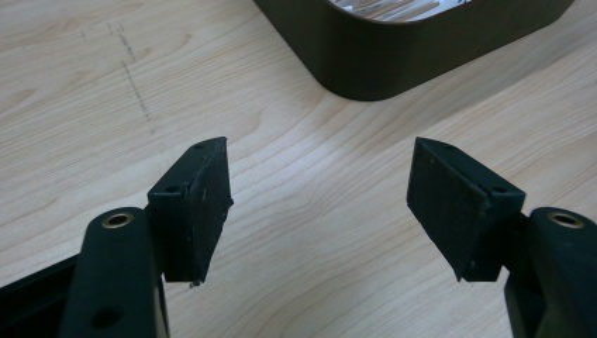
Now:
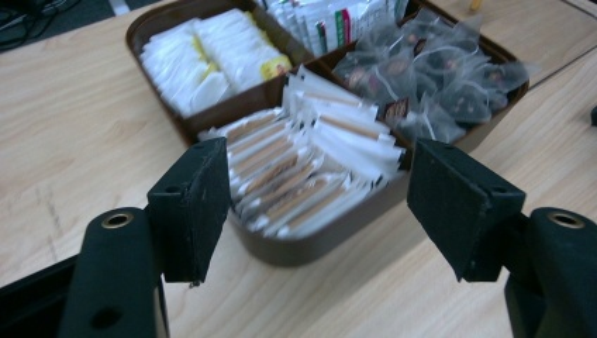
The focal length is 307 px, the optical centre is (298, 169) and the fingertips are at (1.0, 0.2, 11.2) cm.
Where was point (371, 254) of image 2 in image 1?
[445, 98]
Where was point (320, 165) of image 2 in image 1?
out of view
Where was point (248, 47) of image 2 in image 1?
out of view
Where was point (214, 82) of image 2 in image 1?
out of view
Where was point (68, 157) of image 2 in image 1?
[137, 1]
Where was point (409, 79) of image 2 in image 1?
out of view
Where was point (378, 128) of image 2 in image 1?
out of view
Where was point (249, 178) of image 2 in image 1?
out of view
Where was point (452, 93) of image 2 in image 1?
out of view
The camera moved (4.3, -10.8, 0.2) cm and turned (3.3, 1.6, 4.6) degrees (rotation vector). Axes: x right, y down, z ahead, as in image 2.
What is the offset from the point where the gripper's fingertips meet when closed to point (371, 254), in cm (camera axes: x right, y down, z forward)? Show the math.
In image 1: (445, 98)
Lens distortion: small
Corrected for the turn = (445, 98) rotated by (-3.3, -1.6, -4.6) degrees = (428, 106)
Disparity in y = 106 - 254 = -148 px
Pixels from centre = 106 - 169 = -63 px
Depth = (focal length · move down - pixels from centre · move ahead) / disparity = (307 · (-10.8) - (-63) · 0.2) / (-148) = (-3315.6 - (-12.6)) / (-148) = -3303 / (-148) = 22.3 cm
Right of the camera = (x - centre x) · depth / focal length = (371 - 298) · 22.3 / 307 = 5.3 cm
Down from the camera = (y - centre y) · depth / focal length = (254 - 169) · 22.3 / 307 = 6.2 cm
Offset = (right, down, depth) - fingertips = (5.3, 6.2, 22.3) - (1.0, 0.2, 11.2) = (4.3, 6.0, 11.1) cm
Would the fingertips close on that exact spot? no
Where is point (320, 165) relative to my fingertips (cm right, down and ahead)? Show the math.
In image 1: out of view, so can't triangulate
Depth by eye ≈ 20.1 cm
Right of the camera = (x - centre x) · depth / focal length = (320 - 298) · 20.1 / 307 = 1.4 cm
Down from the camera = (y - centre y) · depth / focal length = (165 - 169) · 20.1 / 307 = -0.3 cm
Offset = (right, down, depth) - fingertips = (1.4, -0.3, 20.1) - (1.0, 0.2, 11.2) = (0.4, -0.5, 8.9) cm
Would the fingertips close on that exact spot? no
